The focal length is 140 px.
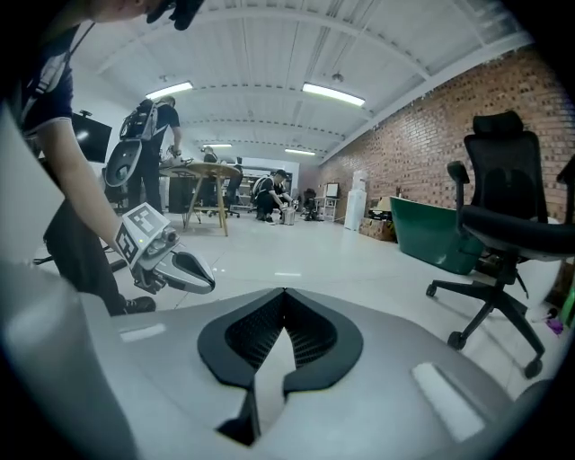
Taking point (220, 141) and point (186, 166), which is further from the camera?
point (220, 141)

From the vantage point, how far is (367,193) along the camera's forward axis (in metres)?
2.758

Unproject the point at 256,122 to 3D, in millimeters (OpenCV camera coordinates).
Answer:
(-949, -3278, 3659)

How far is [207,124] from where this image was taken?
3481mm

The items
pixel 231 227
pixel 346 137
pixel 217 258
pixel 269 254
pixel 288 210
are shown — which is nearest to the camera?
pixel 217 258

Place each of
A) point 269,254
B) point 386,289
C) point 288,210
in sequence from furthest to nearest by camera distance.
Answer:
1. point 288,210
2. point 269,254
3. point 386,289

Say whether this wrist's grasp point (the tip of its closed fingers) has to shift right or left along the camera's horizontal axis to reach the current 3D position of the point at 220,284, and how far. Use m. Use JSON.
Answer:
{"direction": "left", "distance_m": 0.291}

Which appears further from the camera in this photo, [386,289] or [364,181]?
[364,181]

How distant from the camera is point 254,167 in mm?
5585

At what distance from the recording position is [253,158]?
5.602 meters

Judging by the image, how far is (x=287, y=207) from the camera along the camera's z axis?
2.659 m

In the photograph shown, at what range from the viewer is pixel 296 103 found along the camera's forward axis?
2.661 m

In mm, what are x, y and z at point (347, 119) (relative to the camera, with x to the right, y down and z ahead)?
(1638, -2868, 2911)

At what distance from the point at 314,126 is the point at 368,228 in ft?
11.453

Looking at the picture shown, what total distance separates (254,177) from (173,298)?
538.2cm

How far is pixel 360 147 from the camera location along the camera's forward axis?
2973 mm

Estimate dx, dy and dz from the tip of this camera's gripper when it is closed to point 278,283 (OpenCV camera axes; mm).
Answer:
(-28, 224, 510)

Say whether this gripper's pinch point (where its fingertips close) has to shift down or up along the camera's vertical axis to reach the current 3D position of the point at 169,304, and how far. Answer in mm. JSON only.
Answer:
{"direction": "down", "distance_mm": 234}

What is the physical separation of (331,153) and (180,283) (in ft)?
18.651

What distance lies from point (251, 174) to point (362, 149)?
420.0cm

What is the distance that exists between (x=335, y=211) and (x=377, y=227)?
2.401 metres

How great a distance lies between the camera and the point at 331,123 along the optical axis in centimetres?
328.5

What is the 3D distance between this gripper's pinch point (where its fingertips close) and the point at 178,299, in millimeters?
550

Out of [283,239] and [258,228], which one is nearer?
[283,239]

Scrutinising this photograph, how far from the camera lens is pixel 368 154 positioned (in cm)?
268.5

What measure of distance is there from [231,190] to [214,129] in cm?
332.3

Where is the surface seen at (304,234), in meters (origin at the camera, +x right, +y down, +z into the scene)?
(0.252, 0.121, 1.909)
